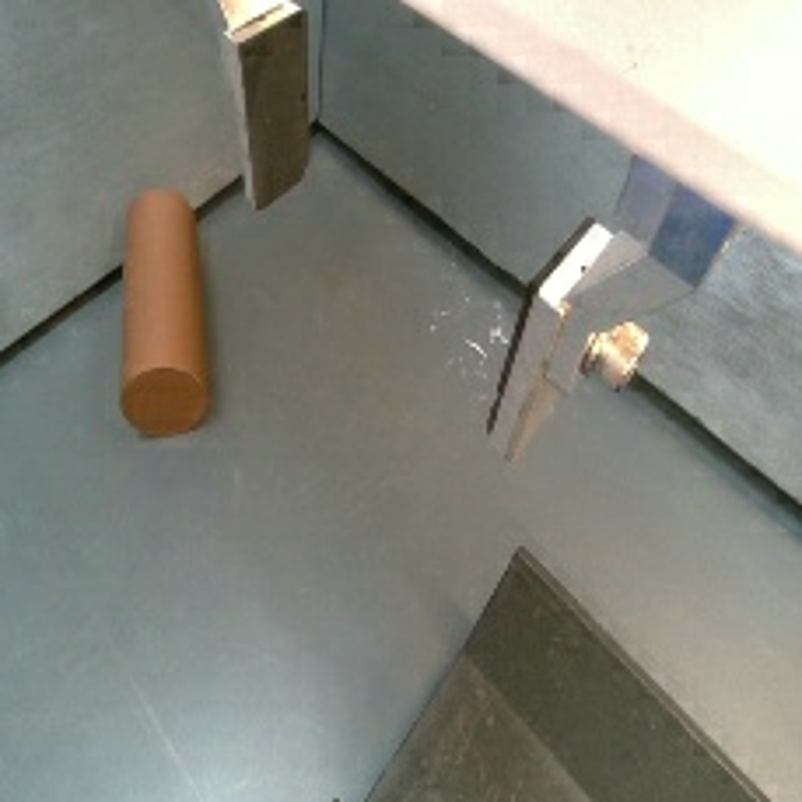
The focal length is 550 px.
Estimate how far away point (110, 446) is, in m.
0.28
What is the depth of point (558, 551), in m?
0.25
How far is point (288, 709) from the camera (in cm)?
21.8
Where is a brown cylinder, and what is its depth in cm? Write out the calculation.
Location: (166, 358)
Edges: (124, 313), (201, 313)
Size in the image = 201 - 124 = 77 px
True size ≈ 3.7 cm
Distance from the camera = focal length × true size / size in the image = 550 × 3.7 / 77 = 26.4 cm
